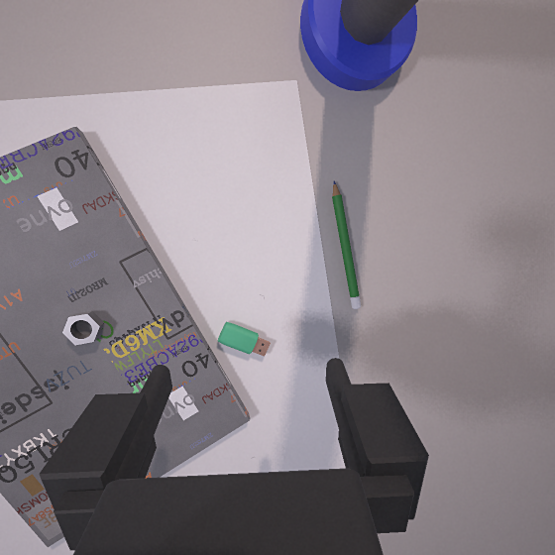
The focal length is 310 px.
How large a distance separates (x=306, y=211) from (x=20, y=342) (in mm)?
222

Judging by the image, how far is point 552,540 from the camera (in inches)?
14.60

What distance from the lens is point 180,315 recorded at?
0.226 m

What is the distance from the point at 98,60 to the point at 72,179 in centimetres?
8.3

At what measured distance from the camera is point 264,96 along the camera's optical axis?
23.4 centimetres

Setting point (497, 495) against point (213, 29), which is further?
point (497, 495)

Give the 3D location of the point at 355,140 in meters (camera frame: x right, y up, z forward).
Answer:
(0.065, 0.114, 0.256)

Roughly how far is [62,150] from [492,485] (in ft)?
1.652

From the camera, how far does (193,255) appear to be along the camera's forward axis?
0.769ft

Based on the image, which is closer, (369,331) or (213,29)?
(213,29)

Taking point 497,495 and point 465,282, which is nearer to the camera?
point 465,282

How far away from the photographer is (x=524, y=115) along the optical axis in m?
0.294

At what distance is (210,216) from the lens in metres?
0.234

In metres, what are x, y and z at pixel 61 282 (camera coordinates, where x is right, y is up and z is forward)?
(-0.144, -0.004, 0.205)

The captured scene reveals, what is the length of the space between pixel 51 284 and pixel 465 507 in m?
0.446

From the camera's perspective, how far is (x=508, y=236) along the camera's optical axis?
0.305 m

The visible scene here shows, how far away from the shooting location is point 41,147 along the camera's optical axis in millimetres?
194
